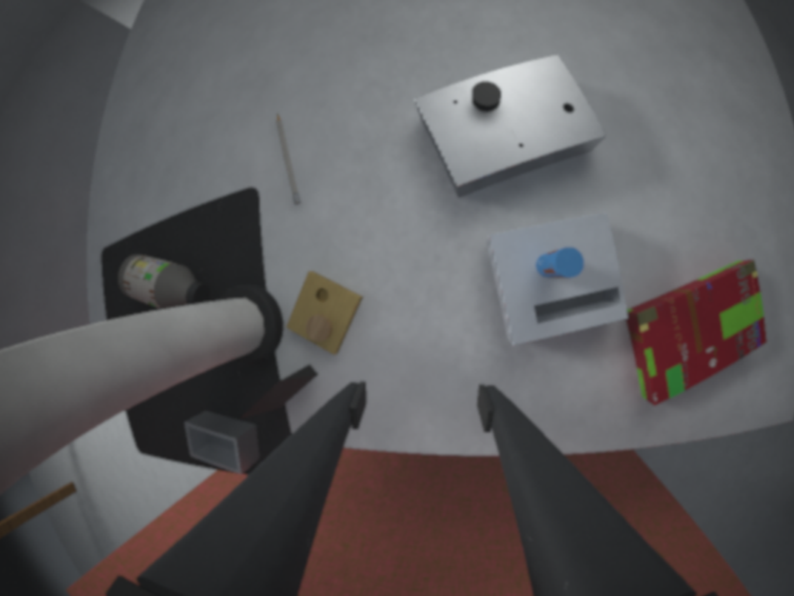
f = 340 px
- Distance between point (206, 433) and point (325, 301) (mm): 262 millimeters
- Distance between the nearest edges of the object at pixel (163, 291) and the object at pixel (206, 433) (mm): 138 millimeters
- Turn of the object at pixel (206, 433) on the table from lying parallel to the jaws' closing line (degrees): 3 degrees
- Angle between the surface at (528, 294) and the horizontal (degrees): 0 degrees
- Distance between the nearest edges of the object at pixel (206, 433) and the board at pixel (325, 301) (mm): 141 millimeters
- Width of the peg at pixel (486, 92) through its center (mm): 27 millimeters
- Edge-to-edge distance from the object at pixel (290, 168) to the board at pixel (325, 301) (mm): 76 millimeters
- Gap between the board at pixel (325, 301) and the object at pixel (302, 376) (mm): 27 millimeters
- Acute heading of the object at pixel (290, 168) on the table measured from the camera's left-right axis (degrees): 73 degrees
